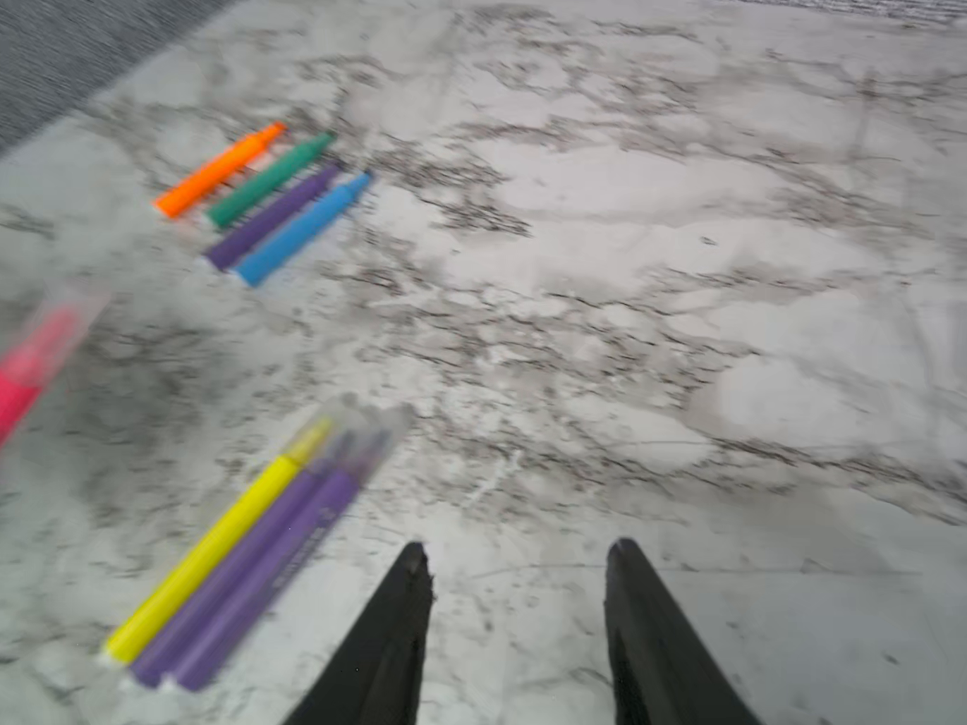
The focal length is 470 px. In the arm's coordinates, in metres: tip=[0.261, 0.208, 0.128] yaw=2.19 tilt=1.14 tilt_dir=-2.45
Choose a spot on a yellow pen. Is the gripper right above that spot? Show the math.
Yellow pen: at (214, 546)
Spot straight below the gripper: (571, 639)
Error right in the image: about -0.160 m
Error up in the image: about 0.032 m
Image right, in the arm's axes = (cos(yaw), sin(yaw)) = (cos(2.19), sin(2.19)) = (-0.580, 0.814)
Image up, in the arm's axes = (-sin(yaw), cos(yaw)) = (-0.814, -0.580)
Move = error right * image right + error up * image up = -0.160 * (-0.580, 0.814) + 0.032 * (-0.814, -0.580) = (0.067, -0.149) m
New position = tip + move = (0.261, 0.208) + (0.067, -0.149) = (0.328, 0.059) m
Length of the move = sqrt(0.067^2 + (-0.149)^2) = 0.163 m
Lined up (within 0.02 m)? 0.163 >= 0.02, so no
